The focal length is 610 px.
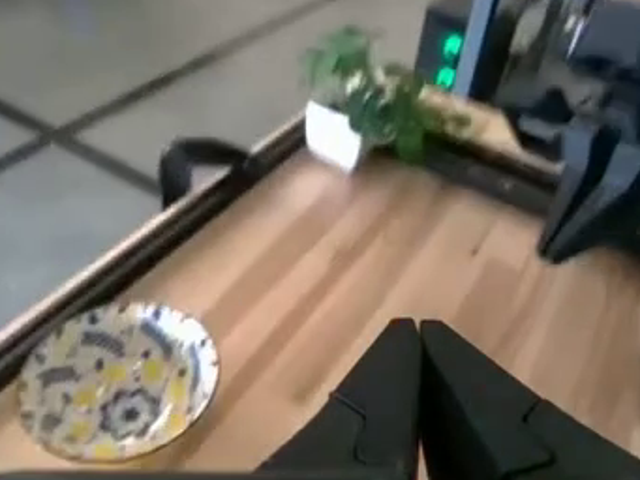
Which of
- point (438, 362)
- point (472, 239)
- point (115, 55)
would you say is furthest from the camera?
point (115, 55)

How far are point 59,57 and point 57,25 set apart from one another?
0.29 meters

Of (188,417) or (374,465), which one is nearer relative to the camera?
(374,465)

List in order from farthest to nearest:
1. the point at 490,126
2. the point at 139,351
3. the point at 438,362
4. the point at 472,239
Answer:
1. the point at 490,126
2. the point at 472,239
3. the point at 139,351
4. the point at 438,362

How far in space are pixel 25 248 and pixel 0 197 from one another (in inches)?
9.62

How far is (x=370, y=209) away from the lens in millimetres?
628

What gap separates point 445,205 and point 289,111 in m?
1.74

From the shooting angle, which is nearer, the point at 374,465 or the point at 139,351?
the point at 374,465

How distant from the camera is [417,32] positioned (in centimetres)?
292.1

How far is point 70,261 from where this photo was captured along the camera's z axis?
165.8 cm

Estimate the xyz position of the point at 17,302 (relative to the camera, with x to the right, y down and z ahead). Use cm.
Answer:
(-73.6, 15.4, 154.4)

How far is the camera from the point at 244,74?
8.157 feet

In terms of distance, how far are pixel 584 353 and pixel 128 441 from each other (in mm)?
368

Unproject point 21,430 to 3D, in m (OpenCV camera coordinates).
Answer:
(-0.199, 0.128, 0.420)

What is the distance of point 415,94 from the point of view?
0.64 m

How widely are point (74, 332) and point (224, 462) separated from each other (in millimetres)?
133

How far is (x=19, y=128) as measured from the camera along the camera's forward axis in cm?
208.9

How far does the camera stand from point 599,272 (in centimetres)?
58.3

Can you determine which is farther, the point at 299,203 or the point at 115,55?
the point at 115,55

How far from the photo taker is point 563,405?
0.46 meters

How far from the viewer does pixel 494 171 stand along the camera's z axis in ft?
2.21

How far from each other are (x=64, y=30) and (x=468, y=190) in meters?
2.45

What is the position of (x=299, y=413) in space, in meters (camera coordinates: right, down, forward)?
(-0.014, 0.126, 0.444)
